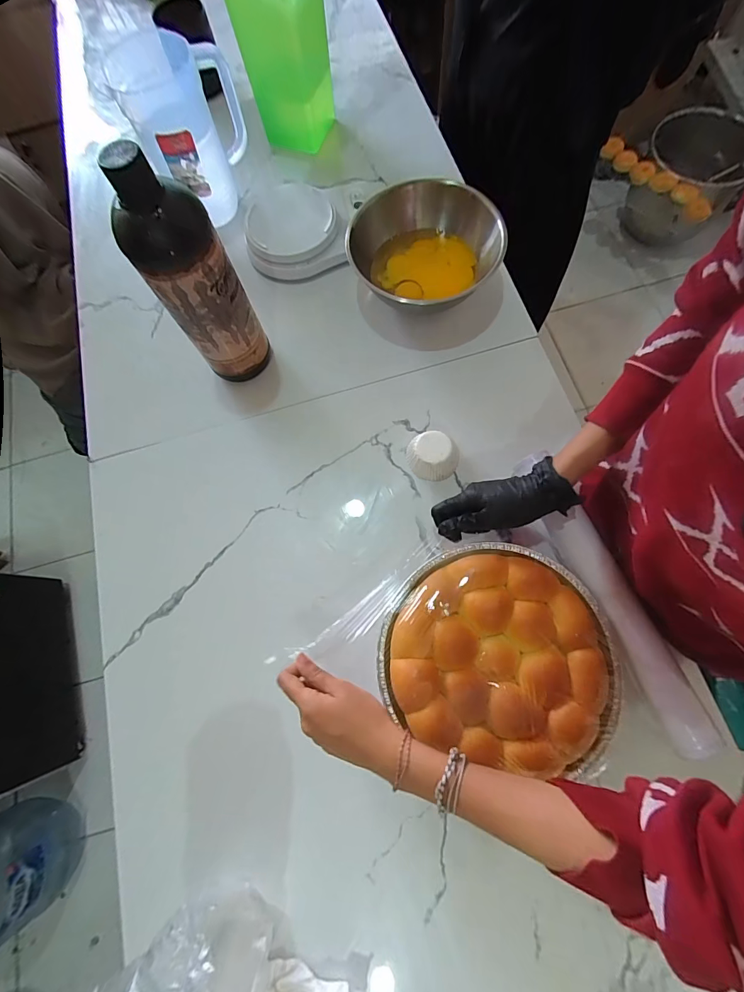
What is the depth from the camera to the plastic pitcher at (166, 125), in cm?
54.2
